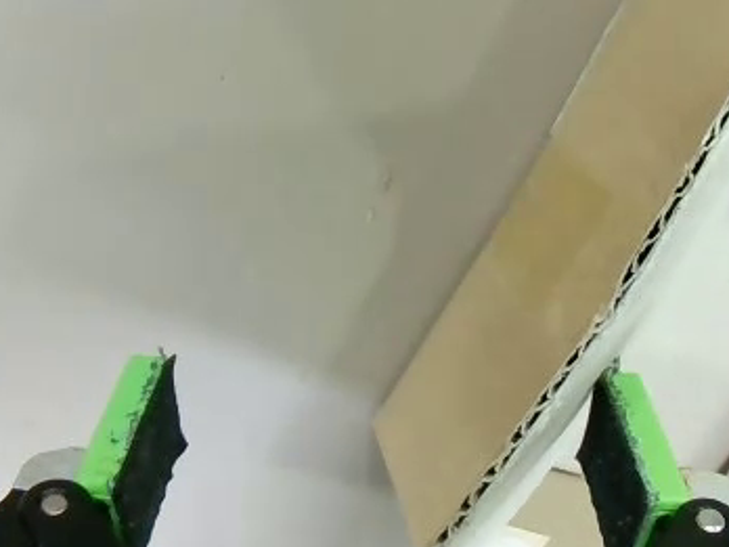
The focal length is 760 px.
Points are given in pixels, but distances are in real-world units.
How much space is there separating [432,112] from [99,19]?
0.403 feet

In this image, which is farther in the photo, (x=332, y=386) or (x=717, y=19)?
(x=332, y=386)

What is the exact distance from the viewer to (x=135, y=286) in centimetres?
28.1

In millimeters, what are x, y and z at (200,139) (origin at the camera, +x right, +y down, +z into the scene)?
(-58, -47, 260)

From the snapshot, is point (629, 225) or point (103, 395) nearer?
point (629, 225)

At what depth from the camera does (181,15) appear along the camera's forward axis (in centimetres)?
23.8

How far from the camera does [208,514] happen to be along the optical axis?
34.3cm

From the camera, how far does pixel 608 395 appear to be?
0.137m

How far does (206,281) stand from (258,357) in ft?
0.134

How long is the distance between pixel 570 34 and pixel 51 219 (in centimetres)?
20.5

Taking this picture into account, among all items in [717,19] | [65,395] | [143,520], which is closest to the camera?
[143,520]

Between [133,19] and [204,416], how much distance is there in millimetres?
166

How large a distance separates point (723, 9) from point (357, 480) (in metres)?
0.255

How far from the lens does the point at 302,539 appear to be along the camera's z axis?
0.363 meters

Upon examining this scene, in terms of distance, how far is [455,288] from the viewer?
0.310 m

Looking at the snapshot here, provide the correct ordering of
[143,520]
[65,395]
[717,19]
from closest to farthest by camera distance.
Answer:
1. [143,520]
2. [717,19]
3. [65,395]

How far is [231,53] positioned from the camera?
0.813 feet

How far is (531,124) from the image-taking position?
283 millimetres

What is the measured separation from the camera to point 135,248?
10.77 inches

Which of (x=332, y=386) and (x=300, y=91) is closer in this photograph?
(x=300, y=91)

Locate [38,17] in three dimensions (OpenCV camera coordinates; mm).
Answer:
(-109, -84, 227)

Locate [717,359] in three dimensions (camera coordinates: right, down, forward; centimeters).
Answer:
(18.2, 4.8, 36.4)
